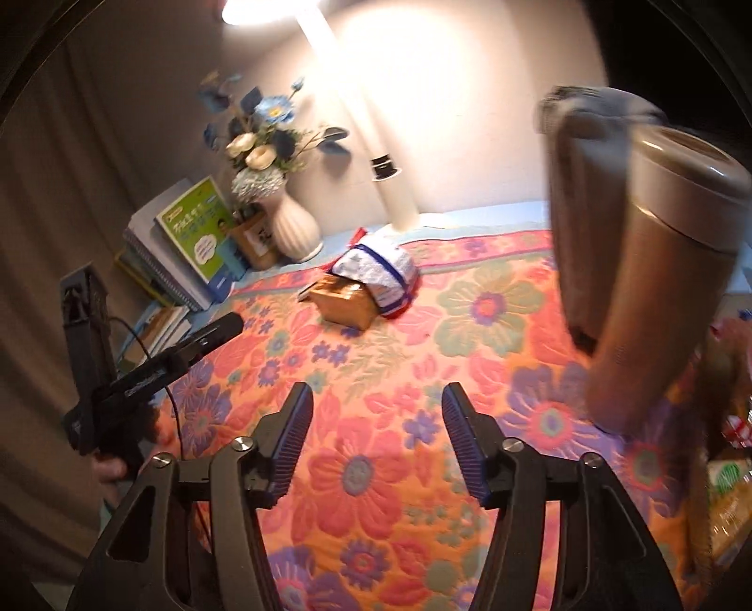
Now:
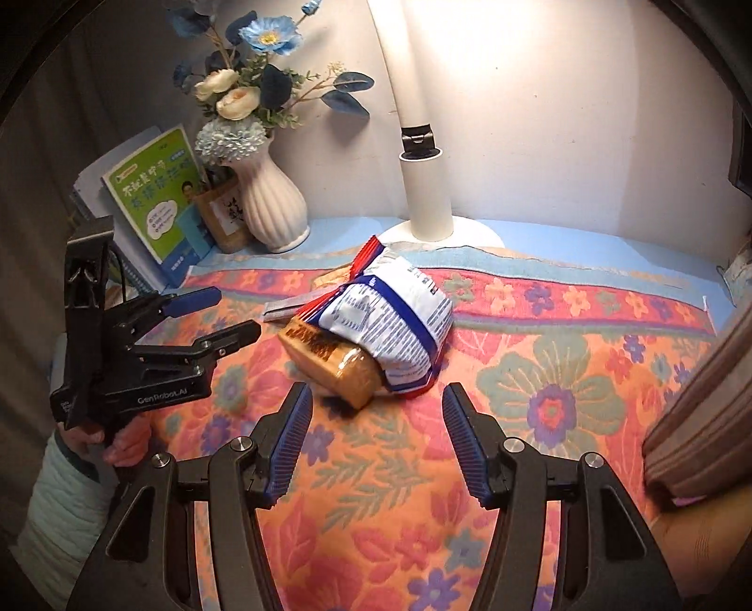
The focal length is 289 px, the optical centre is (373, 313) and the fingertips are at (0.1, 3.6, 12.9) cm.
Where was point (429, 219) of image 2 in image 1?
[401, 218]
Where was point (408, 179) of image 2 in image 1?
[381, 193]
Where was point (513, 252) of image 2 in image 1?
[457, 225]
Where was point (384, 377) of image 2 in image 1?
[376, 303]
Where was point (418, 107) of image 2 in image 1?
[378, 144]
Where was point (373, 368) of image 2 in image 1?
[368, 296]
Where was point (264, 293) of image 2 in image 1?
[296, 285]
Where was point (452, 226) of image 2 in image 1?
[419, 220]
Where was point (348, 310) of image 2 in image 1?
[348, 262]
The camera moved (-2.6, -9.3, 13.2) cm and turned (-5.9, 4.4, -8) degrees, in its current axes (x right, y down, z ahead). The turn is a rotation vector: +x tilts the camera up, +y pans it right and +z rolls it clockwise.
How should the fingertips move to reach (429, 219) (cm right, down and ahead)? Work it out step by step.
Match in image 1: (401, 218)
Lens distortion: small
With the camera's turn undone = (401, 218) rotated by (5.9, -4.4, 8) degrees = (395, 188)
Shift in x = 395 - 429 = -34 px
Pixels from centre = 395 - 373 = 22 px
Depth = (focal length · move right - pixels from centre · move ahead) / shift = (289 · (-2.6) - 22 · 13.2) / (-34) = (-751.4 - 290.4) / (-34) = -1041.8 / (-34) = 30.6 cm
Right of the camera ≈ 6.2 cm
Down from the camera ≈ -10.5 cm
Offset = (right, down, depth) - fingertips = (6.2, -10.5, 30.6) - (0.1, 3.6, 12.9) = (6.1, -14.1, 17.7) cm
Between the fingers? no
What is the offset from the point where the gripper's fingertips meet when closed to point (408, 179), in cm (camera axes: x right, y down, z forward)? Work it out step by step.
Match in image 1: (381, 193)
Lens distortion: small
With the camera's turn undone = (381, 193) rotated by (5.9, -4.4, 8) degrees = (378, 158)
Shift in x = 378 - 408 = -30 px
Pixels from centre = 378 - 373 = 5 px
Depth = (focal length · move right - pixels from centre · move ahead) / shift = (289 · (-2.6) - 5 · 13.2) / (-30) = (-751.4 - 66) / (-30) = -817.4 / (-30) = 27.2 cm
Right of the camera ≈ 3.5 cm
Down from the camera ≈ -13.8 cm
Offset = (right, down, depth) - fingertips = (3.5, -13.8, 27.2) - (0.1, 3.6, 12.9) = (3.4, -17.4, 14.3) cm
Between the fingers? no
